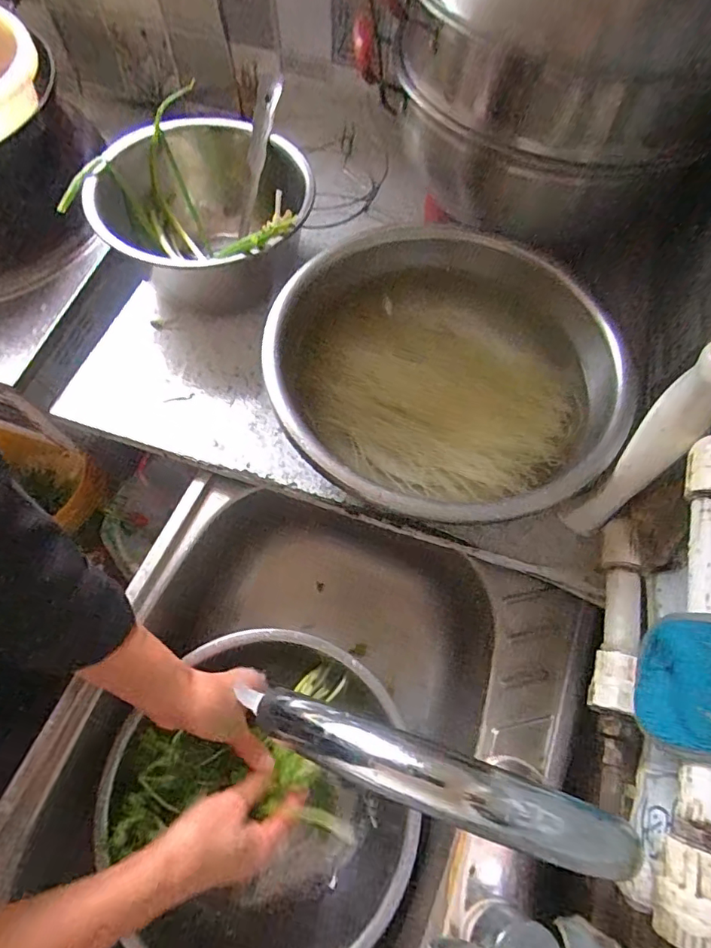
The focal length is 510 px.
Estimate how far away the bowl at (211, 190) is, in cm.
57.5
